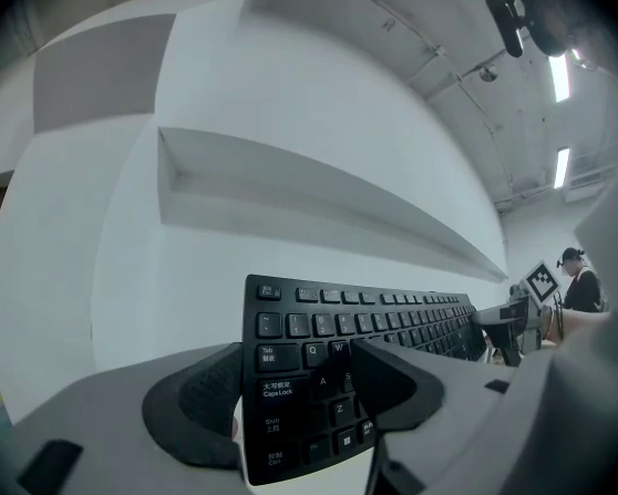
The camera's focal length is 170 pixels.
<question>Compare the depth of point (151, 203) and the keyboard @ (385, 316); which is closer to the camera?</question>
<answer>The keyboard @ (385, 316).</answer>
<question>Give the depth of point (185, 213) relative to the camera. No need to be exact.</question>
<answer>Around 0.35 metres.</answer>
